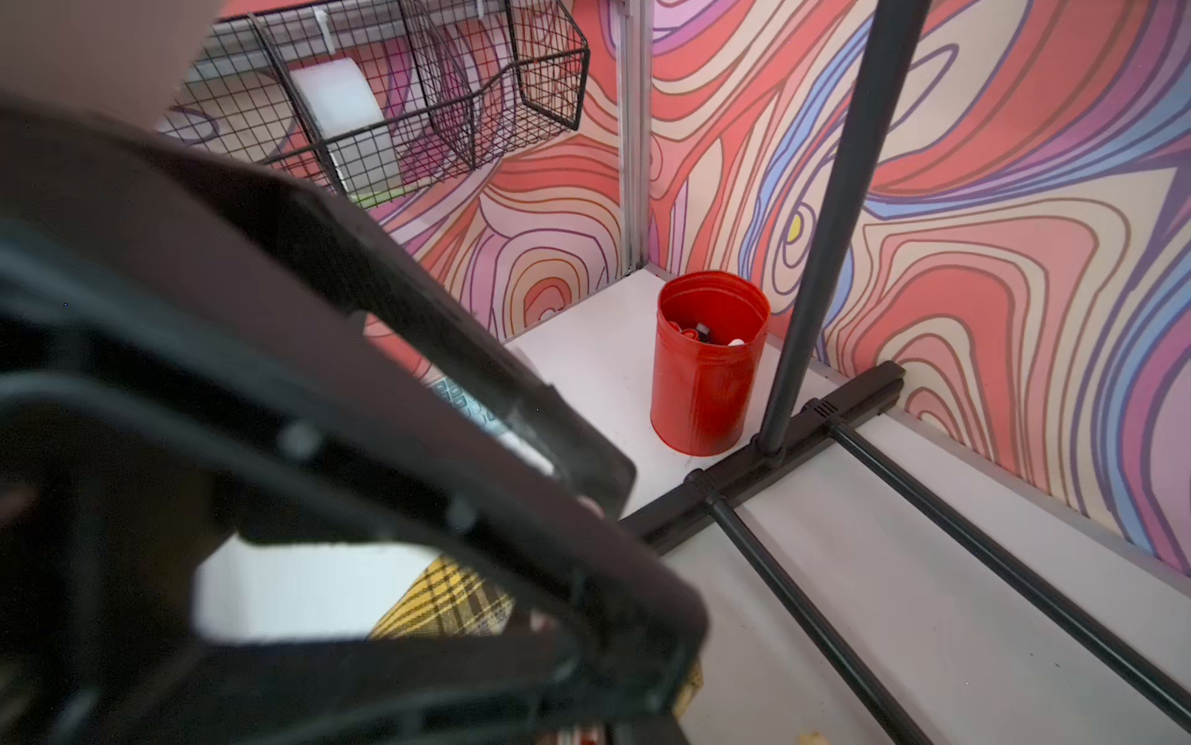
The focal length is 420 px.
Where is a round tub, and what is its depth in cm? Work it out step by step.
Location: (706, 381)
Opposite edges: (654, 360), (756, 367)
Size in pixels = sqrt((756 - 654)**2 + (367 - 360)**2) = 102 px
Actual size ~ 9.5 cm
Depth = focal length * actual size / size in pixels = 420 * 9.5 / 102 = 39.1 cm
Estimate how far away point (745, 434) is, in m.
0.476
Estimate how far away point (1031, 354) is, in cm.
38.3
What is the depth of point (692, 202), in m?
0.633
